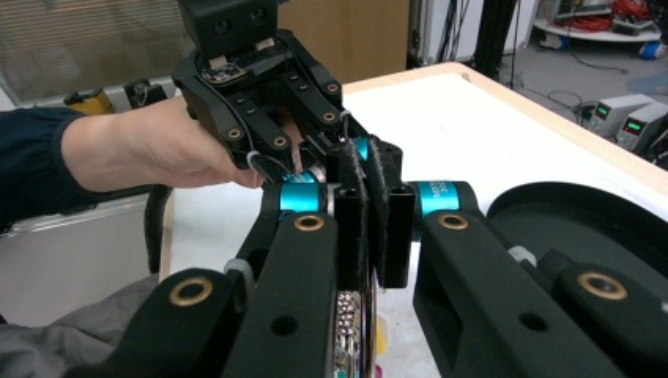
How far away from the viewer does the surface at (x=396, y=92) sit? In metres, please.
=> 0.60 metres
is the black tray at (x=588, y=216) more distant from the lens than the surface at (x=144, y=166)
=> Yes
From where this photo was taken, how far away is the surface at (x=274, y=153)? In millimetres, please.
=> 157 millimetres
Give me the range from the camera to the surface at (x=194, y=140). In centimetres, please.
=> 22 centimetres
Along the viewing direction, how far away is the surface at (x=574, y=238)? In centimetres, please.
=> 32 centimetres
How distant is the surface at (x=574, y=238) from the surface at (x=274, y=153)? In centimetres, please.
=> 31 centimetres
